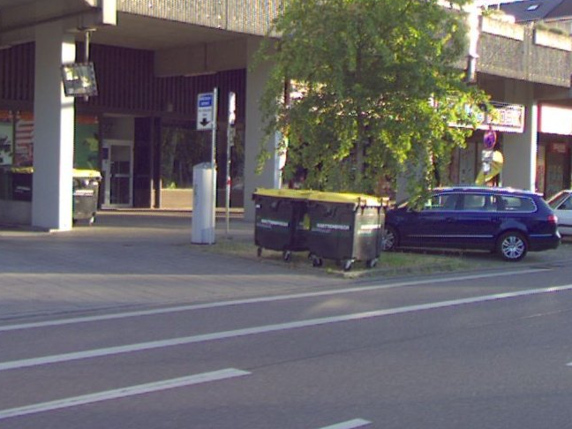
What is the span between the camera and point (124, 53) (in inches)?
1089

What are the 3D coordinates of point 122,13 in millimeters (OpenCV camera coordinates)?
(-4220, -4981, 22084)

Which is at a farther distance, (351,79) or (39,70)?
(39,70)

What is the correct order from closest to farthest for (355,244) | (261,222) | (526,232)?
(355,244)
(261,222)
(526,232)

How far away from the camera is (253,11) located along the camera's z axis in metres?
21.9

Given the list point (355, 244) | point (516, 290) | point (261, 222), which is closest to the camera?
point (516, 290)

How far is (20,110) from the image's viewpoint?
2491 centimetres

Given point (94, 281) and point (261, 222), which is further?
point (261, 222)

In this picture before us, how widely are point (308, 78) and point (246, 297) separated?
671 cm

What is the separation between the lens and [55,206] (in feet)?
64.8

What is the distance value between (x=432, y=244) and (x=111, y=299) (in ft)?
37.1

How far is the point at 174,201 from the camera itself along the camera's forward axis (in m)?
29.5

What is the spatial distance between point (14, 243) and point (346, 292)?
702 cm

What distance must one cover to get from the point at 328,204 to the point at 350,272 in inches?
48.1

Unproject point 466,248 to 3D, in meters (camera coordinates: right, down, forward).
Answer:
(4.05, 0.74, 21.00)

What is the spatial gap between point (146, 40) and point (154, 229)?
28.1 ft

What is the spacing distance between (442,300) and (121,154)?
19.5m

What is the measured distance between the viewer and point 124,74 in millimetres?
27691

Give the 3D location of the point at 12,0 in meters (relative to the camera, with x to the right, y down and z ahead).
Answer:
(-6.59, -4.98, 20.34)

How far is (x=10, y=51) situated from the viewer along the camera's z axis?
969 inches

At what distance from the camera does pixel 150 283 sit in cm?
1290

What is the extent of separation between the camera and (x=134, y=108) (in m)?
27.9

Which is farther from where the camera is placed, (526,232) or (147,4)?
(526,232)
